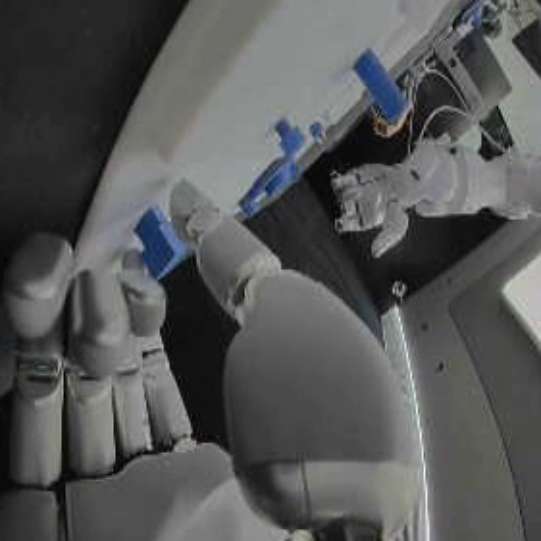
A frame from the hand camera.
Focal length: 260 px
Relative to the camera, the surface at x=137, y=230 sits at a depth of 12.6 cm.
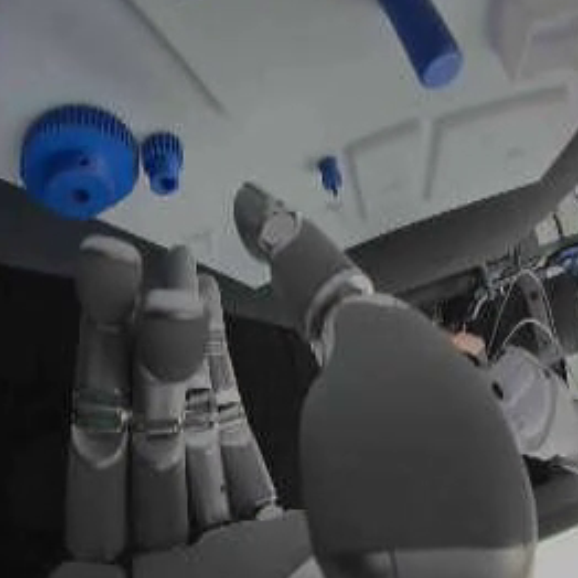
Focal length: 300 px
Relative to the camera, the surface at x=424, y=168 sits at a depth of 23.1 cm.
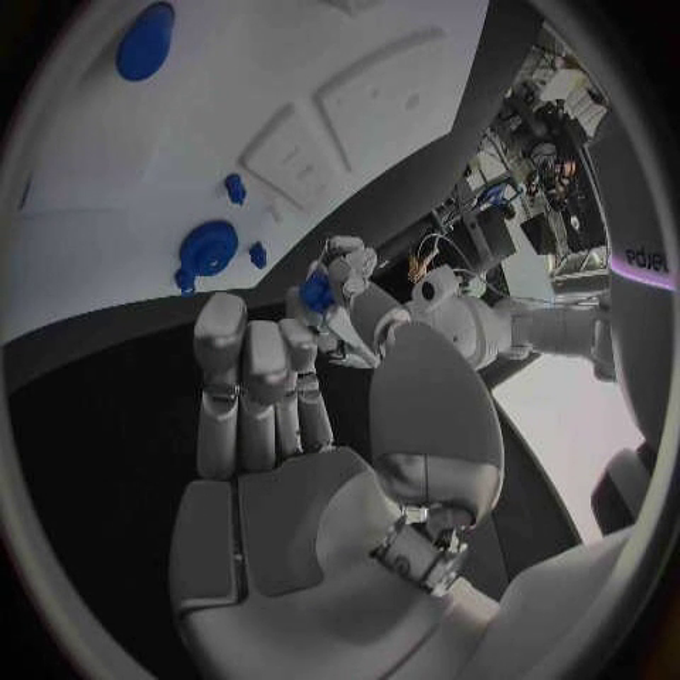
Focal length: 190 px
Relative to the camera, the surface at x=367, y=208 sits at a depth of 32.5 cm.
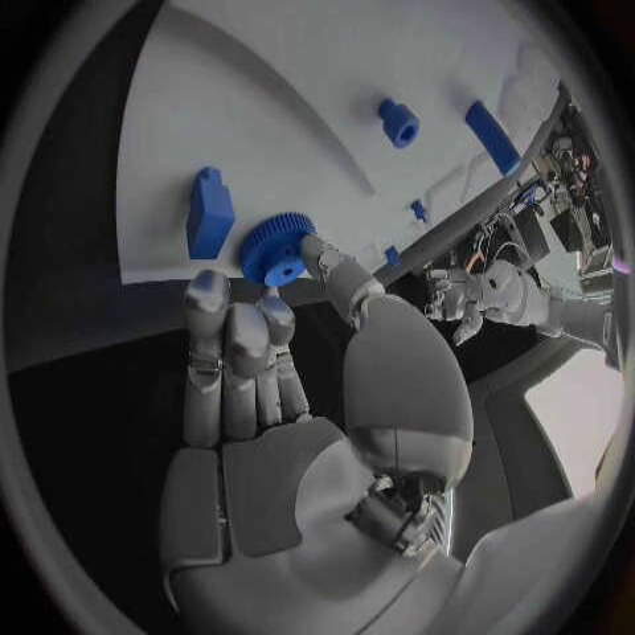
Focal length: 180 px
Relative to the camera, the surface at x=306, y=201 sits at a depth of 11.2 cm.
